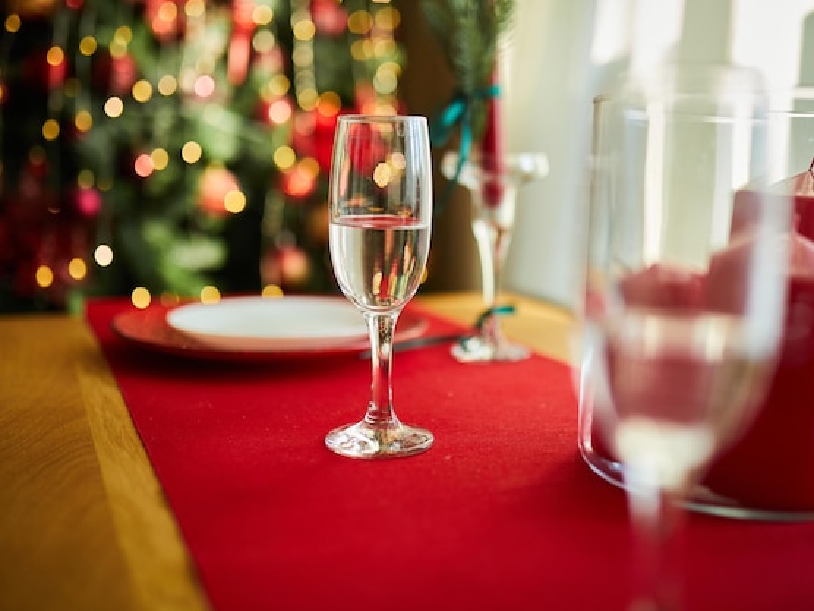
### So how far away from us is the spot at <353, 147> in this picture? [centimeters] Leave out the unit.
96

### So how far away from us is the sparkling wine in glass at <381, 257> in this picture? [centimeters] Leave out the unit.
94

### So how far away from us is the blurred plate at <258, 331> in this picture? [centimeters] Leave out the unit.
134

